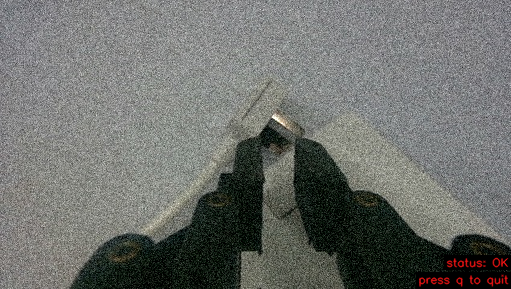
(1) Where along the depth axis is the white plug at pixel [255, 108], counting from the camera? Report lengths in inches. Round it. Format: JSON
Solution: {"estimate_in": 5}
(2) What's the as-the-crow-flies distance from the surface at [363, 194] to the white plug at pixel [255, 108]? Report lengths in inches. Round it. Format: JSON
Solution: {"estimate_in": 3}
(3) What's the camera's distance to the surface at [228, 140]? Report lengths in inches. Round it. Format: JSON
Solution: {"estimate_in": 5}
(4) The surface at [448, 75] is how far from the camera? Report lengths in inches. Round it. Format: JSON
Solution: {"estimate_in": 6}
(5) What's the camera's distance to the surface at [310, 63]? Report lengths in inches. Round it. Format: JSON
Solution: {"estimate_in": 7}
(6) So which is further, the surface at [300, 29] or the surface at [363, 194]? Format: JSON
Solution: {"estimate": "surface at [300, 29]"}
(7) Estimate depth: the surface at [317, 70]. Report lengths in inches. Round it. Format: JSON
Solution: {"estimate_in": 7}
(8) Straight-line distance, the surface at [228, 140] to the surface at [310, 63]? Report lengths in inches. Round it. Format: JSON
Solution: {"estimate_in": 4}
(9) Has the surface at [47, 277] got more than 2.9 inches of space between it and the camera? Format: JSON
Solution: {"estimate": true}
